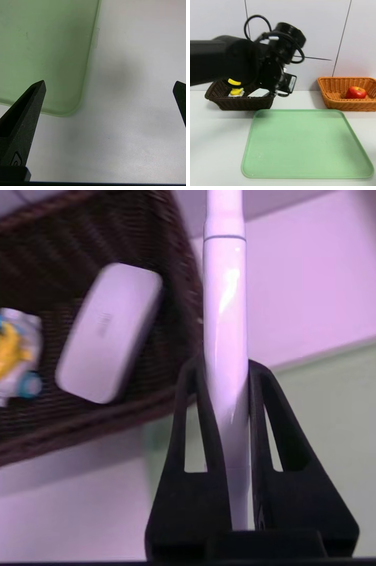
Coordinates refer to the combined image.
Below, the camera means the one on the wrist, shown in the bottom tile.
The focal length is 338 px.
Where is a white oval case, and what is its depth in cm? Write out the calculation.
Pixel: (108, 331)
Endpoints: (79, 397), (139, 267)
Size in the image = √((139 − 79)² + (397 − 267)²) = 143 px
True size ≈ 12.9 cm
Distance from the camera = focal length × true size ÷ size in the image = 338 × 12.9 ÷ 143 = 30.5 cm
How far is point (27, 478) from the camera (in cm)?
33.4
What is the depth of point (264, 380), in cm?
11.1
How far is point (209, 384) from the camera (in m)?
0.11
